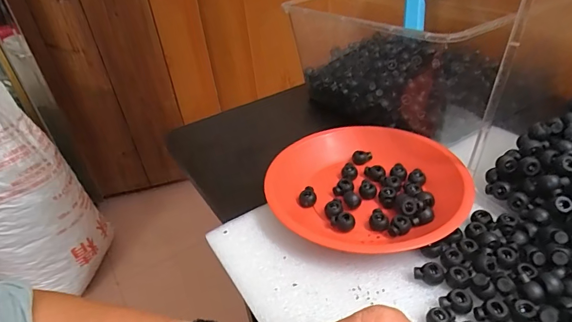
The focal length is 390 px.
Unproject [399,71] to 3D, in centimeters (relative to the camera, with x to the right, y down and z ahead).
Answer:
(15.1, -11.9, 51.3)

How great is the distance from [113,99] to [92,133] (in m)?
0.187

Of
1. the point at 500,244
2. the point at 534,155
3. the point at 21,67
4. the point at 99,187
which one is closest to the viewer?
the point at 500,244

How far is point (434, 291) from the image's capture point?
0.300 meters

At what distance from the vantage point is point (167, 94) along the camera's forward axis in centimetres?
141.2

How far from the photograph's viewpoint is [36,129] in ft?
3.436

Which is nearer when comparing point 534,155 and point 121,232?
point 534,155

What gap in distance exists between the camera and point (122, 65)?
129.8cm

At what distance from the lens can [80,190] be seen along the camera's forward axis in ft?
3.893

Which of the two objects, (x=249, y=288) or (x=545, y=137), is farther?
(x=545, y=137)

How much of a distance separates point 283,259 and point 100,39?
1.179 meters

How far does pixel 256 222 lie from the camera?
38.0 cm

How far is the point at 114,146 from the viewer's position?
60.63 inches

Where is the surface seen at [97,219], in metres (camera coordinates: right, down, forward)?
(-0.608, 0.189, 1.245)

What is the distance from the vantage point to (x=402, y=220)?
350 millimetres

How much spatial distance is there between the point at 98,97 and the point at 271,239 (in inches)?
49.97

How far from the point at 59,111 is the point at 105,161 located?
27.0 cm

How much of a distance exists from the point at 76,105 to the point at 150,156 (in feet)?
1.079

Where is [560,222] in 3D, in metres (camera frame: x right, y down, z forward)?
(0.224, 0.050, 0.315)

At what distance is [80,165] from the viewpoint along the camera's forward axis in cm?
154.5

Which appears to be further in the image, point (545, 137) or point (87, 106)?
point (87, 106)

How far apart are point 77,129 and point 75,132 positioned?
0.050 ft

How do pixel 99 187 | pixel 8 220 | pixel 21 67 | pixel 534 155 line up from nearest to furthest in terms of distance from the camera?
pixel 534 155
pixel 8 220
pixel 21 67
pixel 99 187
